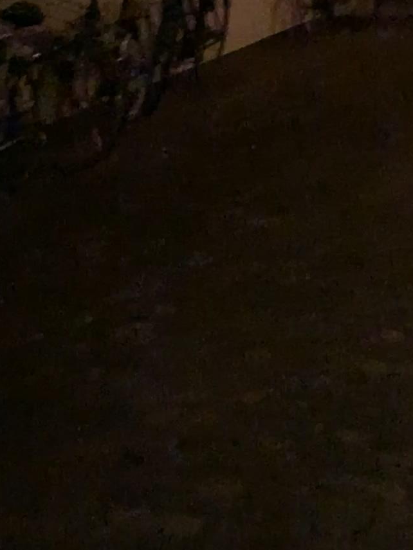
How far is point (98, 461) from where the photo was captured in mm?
2738

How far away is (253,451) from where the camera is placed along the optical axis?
2.74 m

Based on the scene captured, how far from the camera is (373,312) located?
363cm

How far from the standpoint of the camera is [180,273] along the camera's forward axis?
4.09 meters

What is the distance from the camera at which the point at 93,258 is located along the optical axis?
427 cm

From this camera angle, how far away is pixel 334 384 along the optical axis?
3102 mm

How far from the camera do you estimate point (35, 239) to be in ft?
14.8

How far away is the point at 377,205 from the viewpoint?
16.1ft
